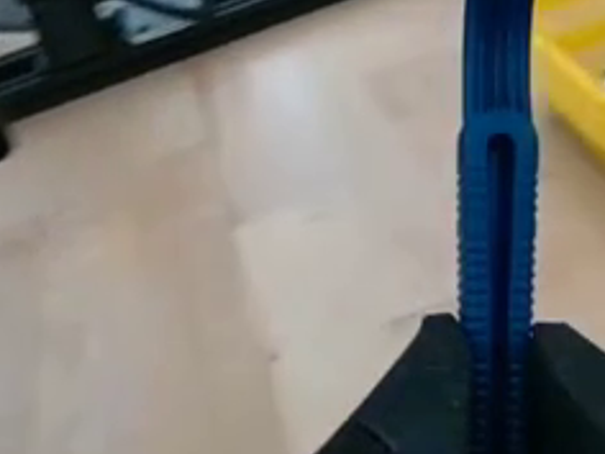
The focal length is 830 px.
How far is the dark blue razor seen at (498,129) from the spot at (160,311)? ~29.1 cm.
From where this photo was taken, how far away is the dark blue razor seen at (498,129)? ~9.4 cm.
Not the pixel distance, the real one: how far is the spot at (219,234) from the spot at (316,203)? ~4.8 cm.
